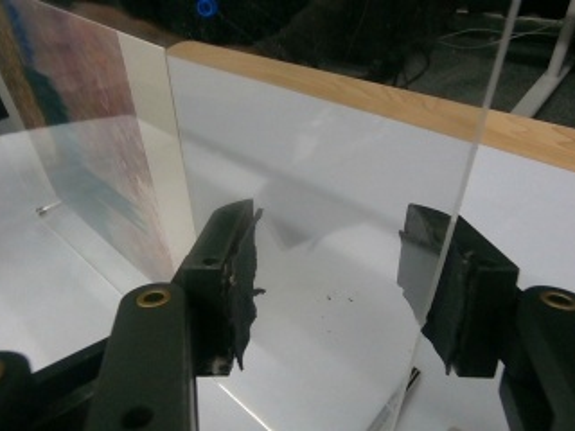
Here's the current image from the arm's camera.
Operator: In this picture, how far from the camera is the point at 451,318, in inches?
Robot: About 3.1 in
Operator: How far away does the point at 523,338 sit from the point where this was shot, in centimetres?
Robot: About 6.6 cm
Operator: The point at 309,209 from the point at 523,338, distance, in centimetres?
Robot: About 4.7 cm
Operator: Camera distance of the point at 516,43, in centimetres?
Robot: About 169.2 cm
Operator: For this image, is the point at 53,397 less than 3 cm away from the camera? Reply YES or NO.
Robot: NO
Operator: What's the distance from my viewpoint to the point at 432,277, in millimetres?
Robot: About 76 mm
